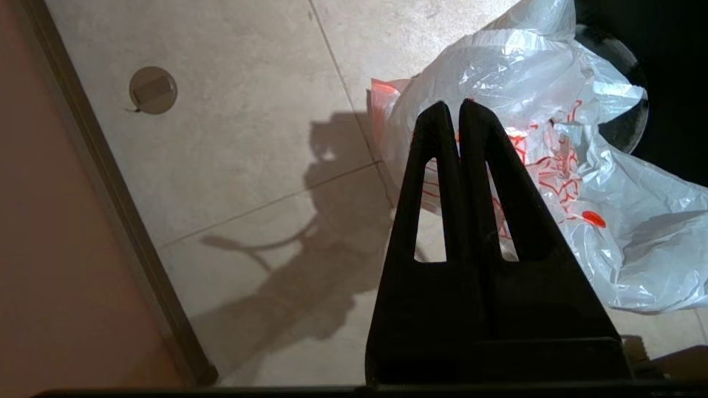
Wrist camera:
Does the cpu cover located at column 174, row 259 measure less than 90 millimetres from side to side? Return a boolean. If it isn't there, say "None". None
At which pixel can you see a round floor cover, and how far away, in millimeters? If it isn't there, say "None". column 152, row 89, 584 millimetres
